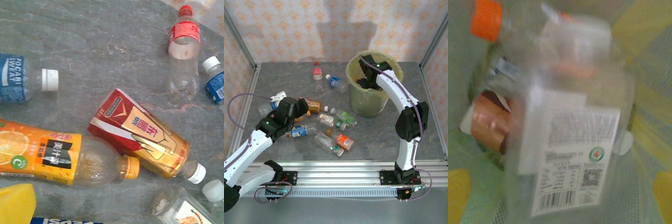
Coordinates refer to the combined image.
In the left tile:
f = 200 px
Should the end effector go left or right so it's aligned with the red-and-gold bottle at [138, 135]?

Right, I think.

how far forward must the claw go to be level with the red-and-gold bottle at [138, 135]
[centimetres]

Looks like 14.9 cm.

